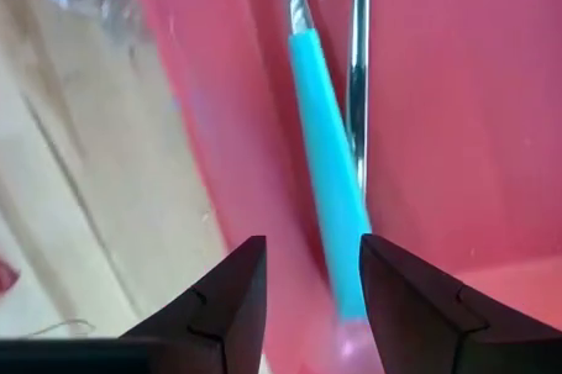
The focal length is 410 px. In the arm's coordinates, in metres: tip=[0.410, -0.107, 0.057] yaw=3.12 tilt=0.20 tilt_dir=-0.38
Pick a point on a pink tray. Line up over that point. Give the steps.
Pink tray: pixel (525, 57)
Spot straight below the gripper: (333, 206)
Error right in the image: about 0.064 m
Error up in the image: about 0.052 m
Image right, in the arm's axes = (cos(yaw), sin(yaw)) = (cos(3.12), sin(3.12)) = (-1.000, 0.022)
Image up, in the arm's axes = (-sin(yaw), cos(yaw)) = (-0.022, -1.000)
Move = error right * image right + error up * image up = 0.064 * (-1.000, 0.022) + 0.052 * (-0.022, -1.000) = (-0.065, -0.051) m
Target = tip + move = (0.410, -0.107) + (-0.065, -0.051) = (0.345, -0.158) m
Length of the move = sqrt((-0.065)^2 + (-0.051)^2) = 0.083 m
Lined up to begin with (within 0.02 m)? 0.083 >= 0.02, so no
